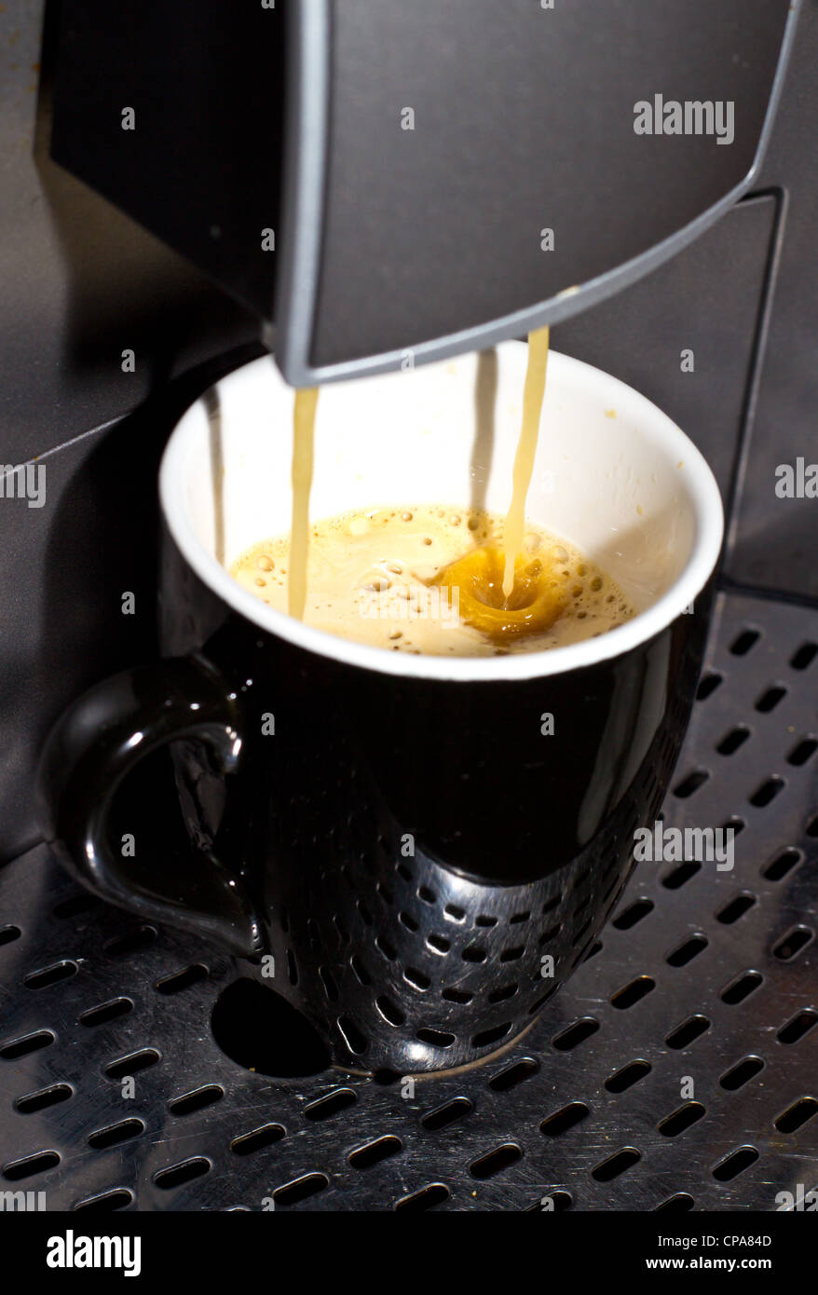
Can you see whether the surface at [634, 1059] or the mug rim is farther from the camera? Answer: the surface at [634, 1059]
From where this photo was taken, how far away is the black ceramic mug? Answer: 0.312 meters
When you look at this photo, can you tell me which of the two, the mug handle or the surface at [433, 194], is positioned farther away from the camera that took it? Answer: the mug handle
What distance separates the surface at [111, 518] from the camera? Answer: 0.362 meters
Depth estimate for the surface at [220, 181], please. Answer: 0.277 meters
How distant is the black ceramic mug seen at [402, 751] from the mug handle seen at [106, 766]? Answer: 0.042 meters
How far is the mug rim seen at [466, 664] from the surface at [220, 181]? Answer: 0.074 meters
